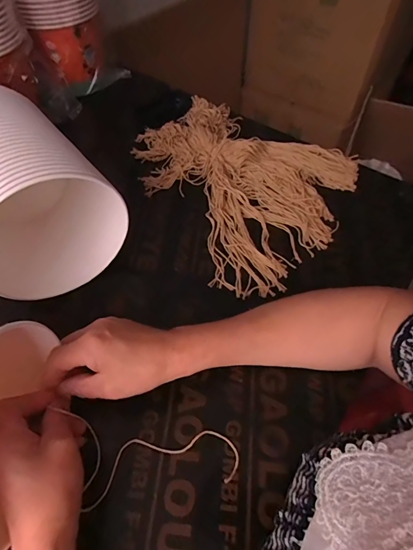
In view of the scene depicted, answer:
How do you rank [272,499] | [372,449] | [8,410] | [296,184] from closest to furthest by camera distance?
[372,449] < [8,410] < [272,499] < [296,184]

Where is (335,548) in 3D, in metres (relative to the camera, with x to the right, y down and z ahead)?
(0.076, 0.162, 0.218)

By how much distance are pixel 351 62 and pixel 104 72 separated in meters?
0.780

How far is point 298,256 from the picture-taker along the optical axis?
46.7 centimetres

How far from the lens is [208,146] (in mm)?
558

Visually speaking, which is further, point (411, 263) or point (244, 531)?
point (411, 263)

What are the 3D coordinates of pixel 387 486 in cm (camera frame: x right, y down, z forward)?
(11.1, 12.9, 22.3)

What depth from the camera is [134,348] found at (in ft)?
1.035

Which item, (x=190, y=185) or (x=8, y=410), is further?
(x=190, y=185)

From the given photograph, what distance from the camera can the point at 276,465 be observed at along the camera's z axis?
13.23 inches

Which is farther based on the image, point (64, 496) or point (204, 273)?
point (204, 273)

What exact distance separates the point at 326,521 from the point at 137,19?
1621 mm

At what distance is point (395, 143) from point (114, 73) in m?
0.851

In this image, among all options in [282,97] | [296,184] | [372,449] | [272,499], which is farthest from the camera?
[282,97]

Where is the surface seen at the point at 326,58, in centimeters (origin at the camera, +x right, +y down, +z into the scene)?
(38.8, -70.2, 109.7)

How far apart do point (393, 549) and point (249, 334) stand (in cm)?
17.7

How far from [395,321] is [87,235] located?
35.3 cm

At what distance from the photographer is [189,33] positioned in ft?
4.137

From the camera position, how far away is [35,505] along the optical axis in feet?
0.843

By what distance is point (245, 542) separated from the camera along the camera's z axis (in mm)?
304

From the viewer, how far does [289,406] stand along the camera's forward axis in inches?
14.25

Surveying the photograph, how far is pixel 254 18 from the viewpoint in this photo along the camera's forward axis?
113.2 centimetres

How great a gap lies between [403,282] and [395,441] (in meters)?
0.269
